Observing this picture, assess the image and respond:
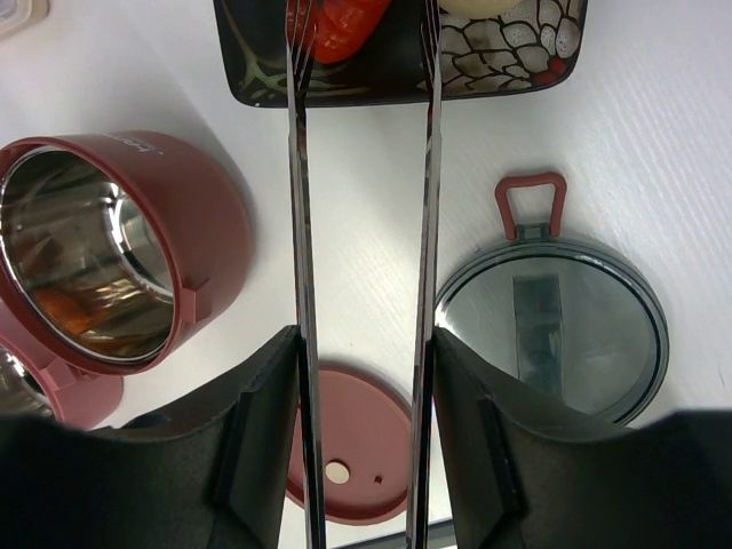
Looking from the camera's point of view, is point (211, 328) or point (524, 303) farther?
point (211, 328)

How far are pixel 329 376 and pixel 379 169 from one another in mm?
159

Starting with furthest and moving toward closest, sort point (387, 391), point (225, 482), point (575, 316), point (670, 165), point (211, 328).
point (211, 328)
point (387, 391)
point (575, 316)
point (670, 165)
point (225, 482)

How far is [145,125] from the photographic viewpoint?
31.5cm

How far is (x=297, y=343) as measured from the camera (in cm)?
13.6

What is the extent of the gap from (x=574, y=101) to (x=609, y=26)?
1.41 inches

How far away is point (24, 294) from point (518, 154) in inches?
12.57

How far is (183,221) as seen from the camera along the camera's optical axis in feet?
0.79

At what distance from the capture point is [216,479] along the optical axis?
6.7 cm

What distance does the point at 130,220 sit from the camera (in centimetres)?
34.0

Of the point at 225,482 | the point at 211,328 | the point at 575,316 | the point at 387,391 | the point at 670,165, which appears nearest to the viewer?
the point at 225,482

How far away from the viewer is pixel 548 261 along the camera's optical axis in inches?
10.01

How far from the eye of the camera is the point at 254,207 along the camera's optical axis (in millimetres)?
314

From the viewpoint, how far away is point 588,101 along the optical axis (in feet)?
0.76

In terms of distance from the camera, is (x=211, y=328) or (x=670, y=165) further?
(x=211, y=328)

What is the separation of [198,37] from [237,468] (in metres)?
0.29

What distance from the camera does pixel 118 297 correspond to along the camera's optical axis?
0.33m

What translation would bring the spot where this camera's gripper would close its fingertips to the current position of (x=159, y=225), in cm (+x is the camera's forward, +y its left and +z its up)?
(7.7, 10.6, 4.7)

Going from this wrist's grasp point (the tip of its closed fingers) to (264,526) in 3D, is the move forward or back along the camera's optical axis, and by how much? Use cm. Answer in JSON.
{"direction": "back", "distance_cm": 5.3}

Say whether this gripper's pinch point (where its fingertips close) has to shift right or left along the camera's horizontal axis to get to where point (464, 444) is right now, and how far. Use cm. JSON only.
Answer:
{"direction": "right", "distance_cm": 2.2}

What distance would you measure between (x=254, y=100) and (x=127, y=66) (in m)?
0.12

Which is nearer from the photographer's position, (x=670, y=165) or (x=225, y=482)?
(x=225, y=482)

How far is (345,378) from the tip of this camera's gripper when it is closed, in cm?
19.4

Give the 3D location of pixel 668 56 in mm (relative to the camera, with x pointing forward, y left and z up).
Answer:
(216, -145, 109)

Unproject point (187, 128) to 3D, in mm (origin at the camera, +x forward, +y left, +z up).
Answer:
(307, 126, 104)

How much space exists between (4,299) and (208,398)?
27.7cm

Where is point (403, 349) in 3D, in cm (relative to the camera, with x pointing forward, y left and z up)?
(32.1, -2.3, -5.0)
